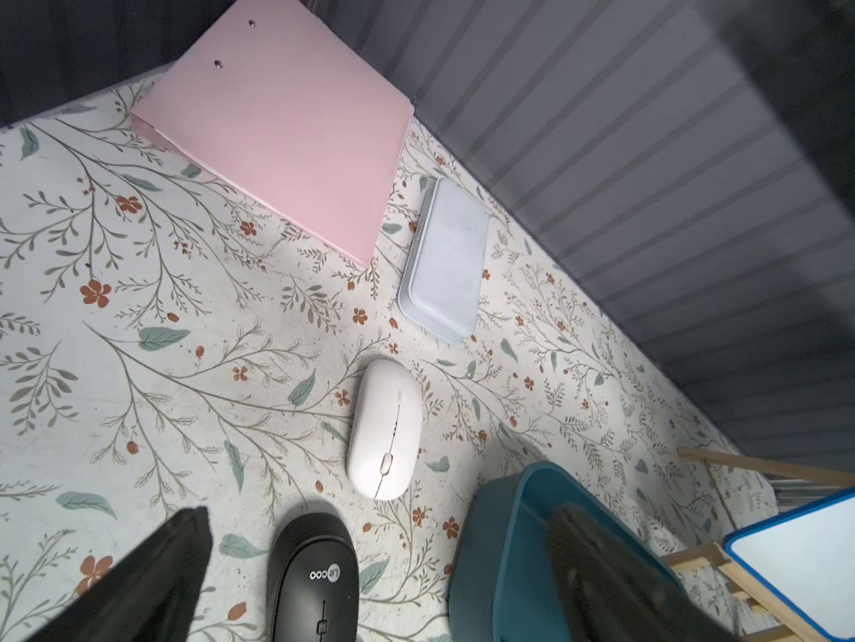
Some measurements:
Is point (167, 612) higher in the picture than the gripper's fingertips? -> No
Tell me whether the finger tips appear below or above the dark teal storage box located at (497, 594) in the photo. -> Above
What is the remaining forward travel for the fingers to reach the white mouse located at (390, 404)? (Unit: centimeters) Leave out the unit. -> 17.5
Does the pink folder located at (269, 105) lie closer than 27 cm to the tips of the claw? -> No
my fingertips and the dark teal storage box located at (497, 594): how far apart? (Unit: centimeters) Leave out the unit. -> 21.1
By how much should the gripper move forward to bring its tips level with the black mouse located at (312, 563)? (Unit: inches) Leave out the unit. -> 3.0
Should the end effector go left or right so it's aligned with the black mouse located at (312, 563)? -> left
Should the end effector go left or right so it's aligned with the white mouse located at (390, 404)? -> right
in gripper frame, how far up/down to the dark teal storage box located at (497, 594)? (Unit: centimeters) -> down: 17.7
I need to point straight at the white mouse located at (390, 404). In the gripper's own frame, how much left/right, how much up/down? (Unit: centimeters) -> right: 1.4 / down: 10.6
